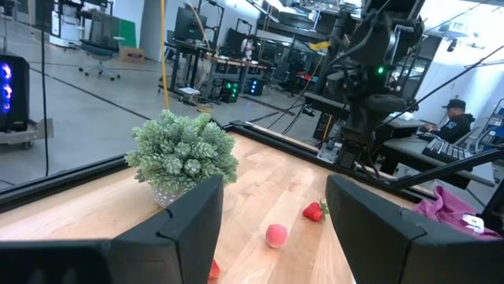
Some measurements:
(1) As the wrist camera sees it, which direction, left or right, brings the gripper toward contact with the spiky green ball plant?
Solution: left
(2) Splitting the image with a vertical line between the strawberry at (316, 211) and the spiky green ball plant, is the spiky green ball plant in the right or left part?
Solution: left
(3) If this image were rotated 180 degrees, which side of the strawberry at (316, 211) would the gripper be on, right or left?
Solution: right
